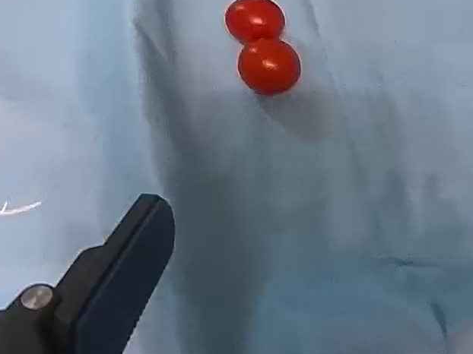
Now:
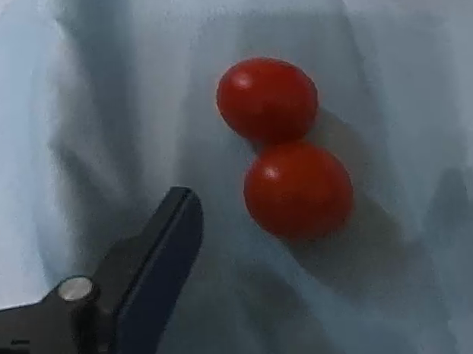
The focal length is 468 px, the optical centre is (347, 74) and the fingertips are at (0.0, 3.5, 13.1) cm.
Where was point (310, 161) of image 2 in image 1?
[277, 49]
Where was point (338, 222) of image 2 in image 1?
[292, 84]
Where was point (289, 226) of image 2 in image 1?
[262, 80]
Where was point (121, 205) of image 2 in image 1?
[166, 70]
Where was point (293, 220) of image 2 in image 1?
[265, 78]
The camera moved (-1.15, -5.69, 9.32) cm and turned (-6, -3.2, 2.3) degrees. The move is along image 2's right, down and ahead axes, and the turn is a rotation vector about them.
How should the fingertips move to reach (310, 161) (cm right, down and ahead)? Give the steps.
In image 1: (277, 49)
Lens distortion: small
With the camera's turn undone = (277, 49) rotated by (6, 3.2, -2.3) degrees = (301, 2)
Shift in y = 2 - 161 = -159 px
Pixels from centre = 2 - 74 = -72 px
Depth = (focal length * move down - pixels from centre * move ahead) / shift = (468 * (-5.69) - (-72) * 9.32) / (-159) = (-2662.92 - (-671.04)) / (-159) = -1991.88 / (-159) = 12.5 cm
Right of the camera = (x - centre x) * depth / focal length = (310 - 347) * 12.5 / 468 = -1.0 cm
Down from the camera = (y - centre y) * depth / focal length = (161 - 74) * 12.5 / 468 = 2.3 cm
From the fingertips = (right, down, depth) - fingertips = (-1.0, 2.3, 12.5) - (0.0, 3.5, 13.1) = (-1.0, -1.2, -0.6) cm
Would the fingertips close on that exact spot? maybe
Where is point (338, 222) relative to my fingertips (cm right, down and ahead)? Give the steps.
In image 1: (292, 84)
Lens distortion: small
With the camera's turn undone = (292, 84) rotated by (6, 3.2, -2.3) degrees = (318, 37)
Shift in y = 37 - 222 = -185 px
Pixels from centre = 37 - 74 = -37 px
Depth = (focal length * move down - pixels from centre * move ahead) / shift = (468 * (-5.69) - (-37) * 9.32) / (-185) = (-2662.92 - (-344.84)) / (-185) = -2318.08 / (-185) = 12.5 cm
Right of the camera ≈ -0.3 cm
Down from the camera ≈ 4.1 cm
From the fingertips = (right, down, depth) - fingertips = (-0.3, 4.1, 12.5) - (0.0, 3.5, 13.1) = (-0.3, 0.6, -0.6) cm
Would the fingertips close on that exact spot? yes
